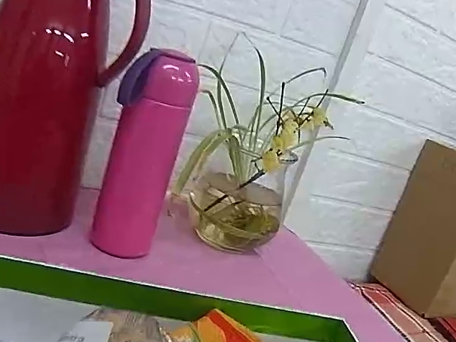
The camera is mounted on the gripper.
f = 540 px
Which side border of the image, right or left, has less space between it and the red thermos jug?
left
Suppose the left side of the image were blacked out. Would the red thermos jug be hidden?
yes
